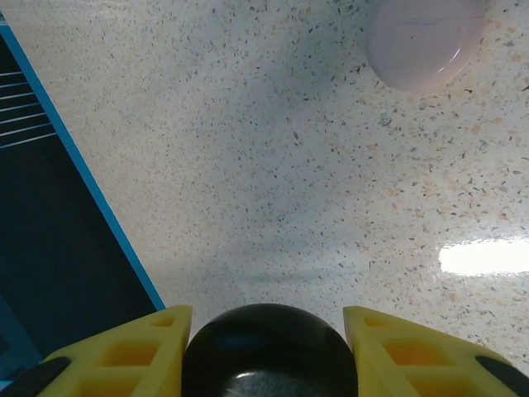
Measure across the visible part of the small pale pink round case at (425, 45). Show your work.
Physical size ≈ 4.6 cm
Opposite edges: (367, 45), (477, 45)
Size in pixels = 477 - 367 = 110 px
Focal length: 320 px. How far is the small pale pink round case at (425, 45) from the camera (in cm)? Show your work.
Distance = focal length · physical size / size in pixels = 320 · 4.6 / 110 = 13.4 cm
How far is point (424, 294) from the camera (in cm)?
21.4
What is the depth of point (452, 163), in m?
0.171
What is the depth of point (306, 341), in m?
0.076
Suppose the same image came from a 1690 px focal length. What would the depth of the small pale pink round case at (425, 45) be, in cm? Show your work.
Distance = focal length · physical size / size in pixels = 1690 · 4.6 / 110 = 70.7 cm
